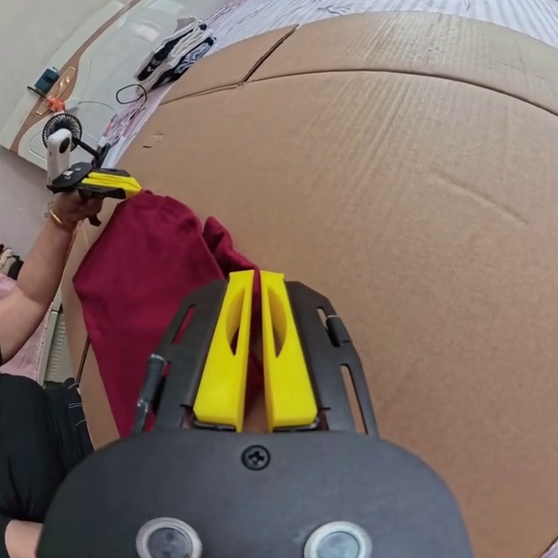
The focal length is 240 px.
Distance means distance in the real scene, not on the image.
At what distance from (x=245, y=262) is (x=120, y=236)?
1.510 ft

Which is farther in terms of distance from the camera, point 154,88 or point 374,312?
point 154,88

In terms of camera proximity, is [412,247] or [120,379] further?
[120,379]

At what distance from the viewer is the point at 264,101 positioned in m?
0.440

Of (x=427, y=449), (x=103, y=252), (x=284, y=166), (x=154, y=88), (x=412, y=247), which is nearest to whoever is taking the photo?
(x=427, y=449)

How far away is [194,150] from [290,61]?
0.344 meters

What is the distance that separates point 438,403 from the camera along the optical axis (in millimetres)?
171

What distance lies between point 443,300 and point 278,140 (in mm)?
355

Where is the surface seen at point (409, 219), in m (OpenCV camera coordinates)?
(0.144, -0.064, 0.235)

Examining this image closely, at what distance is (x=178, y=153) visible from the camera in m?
0.565

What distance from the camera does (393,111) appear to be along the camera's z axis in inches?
11.00

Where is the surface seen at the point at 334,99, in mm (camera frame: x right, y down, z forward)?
(105, -313, 342)

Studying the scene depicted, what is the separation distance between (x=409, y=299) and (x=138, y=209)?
2.014 feet

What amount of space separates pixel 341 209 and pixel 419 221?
9.4 centimetres

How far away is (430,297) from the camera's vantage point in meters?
0.204

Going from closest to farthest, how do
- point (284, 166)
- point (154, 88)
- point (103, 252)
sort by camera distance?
point (284, 166)
point (103, 252)
point (154, 88)

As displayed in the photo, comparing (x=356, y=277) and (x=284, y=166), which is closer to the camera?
(x=356, y=277)

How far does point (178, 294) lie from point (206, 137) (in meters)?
0.417

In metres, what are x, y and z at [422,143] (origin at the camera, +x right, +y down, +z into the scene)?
(0.189, -0.172, 0.247)

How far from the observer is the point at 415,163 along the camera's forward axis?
24.7 centimetres

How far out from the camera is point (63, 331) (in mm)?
1309

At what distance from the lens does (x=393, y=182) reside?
0.255 metres

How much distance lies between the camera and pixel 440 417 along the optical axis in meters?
0.165
